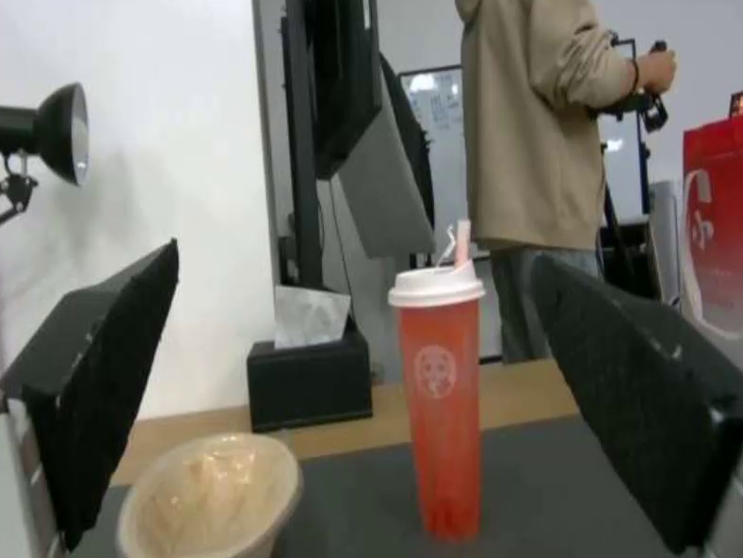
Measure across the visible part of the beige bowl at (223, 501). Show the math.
Actual size ~ 14.8 cm
Edges: (121, 510), (298, 496)
Size in pixels = sqrt((298 - 121)**2 + (510 - 496)**2) = 178 px
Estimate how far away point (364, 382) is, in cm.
74.2
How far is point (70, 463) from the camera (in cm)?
8.0
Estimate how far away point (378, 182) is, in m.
1.953
